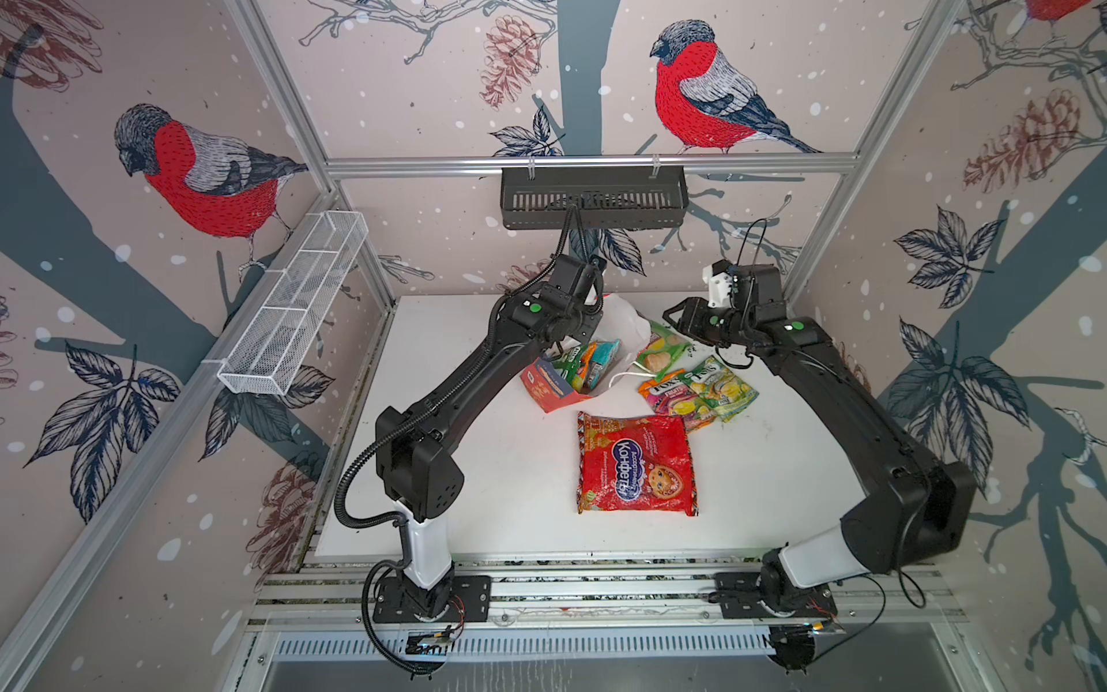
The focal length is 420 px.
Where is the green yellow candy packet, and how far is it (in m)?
(718, 383), 0.990 m
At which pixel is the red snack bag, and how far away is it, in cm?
(639, 462), 85.3 cm
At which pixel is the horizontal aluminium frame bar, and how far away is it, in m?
(333, 165), 0.943 m
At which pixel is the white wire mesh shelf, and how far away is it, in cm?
(266, 354), 71.8 cm
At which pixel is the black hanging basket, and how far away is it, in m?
(599, 195), 1.078 m
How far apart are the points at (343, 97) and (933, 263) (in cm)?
116.7
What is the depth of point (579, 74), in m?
0.842
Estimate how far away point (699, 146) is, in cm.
94.5
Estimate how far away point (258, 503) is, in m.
0.779
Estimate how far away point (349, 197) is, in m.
1.017
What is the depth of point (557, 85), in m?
0.851
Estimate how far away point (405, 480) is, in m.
0.494
